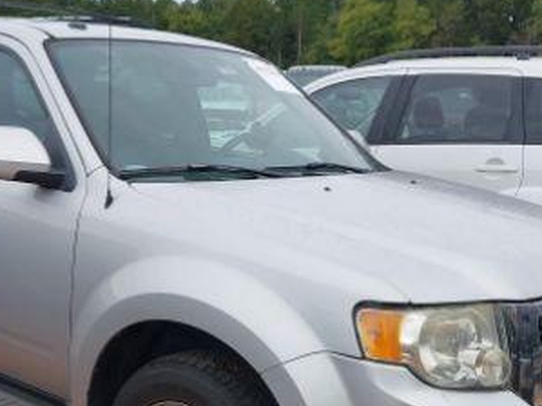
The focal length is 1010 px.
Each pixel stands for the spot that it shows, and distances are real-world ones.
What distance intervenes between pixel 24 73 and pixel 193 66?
728mm

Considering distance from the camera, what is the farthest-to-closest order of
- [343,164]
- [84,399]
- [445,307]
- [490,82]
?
[490,82] > [343,164] > [84,399] > [445,307]

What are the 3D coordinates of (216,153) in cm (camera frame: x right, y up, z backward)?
(-20, 18, -374)

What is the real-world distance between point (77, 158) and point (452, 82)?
3758 millimetres

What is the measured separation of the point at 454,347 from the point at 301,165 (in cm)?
137

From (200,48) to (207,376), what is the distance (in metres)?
1.92

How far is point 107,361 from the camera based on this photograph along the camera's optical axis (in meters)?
3.26

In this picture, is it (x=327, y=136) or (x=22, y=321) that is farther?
(x=327, y=136)

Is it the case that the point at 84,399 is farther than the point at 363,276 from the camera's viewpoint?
Yes

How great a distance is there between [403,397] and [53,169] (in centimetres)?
150

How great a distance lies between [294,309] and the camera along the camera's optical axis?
9.06 feet

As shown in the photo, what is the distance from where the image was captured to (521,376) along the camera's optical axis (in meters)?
2.76

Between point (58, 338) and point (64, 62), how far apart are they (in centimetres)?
105

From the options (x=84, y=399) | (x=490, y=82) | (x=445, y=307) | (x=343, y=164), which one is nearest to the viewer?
(x=445, y=307)

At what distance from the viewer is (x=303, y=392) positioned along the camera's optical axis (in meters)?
2.66

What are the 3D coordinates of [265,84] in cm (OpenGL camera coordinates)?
(-3, 51, -443)

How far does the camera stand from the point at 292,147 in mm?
4044

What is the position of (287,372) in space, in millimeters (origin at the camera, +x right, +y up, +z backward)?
(44, -455, -2687)

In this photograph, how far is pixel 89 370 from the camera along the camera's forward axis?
324 centimetres

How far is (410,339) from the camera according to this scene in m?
2.66

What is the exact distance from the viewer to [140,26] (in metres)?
4.66

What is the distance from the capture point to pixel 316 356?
2680 millimetres

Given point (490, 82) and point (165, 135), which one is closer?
point (165, 135)
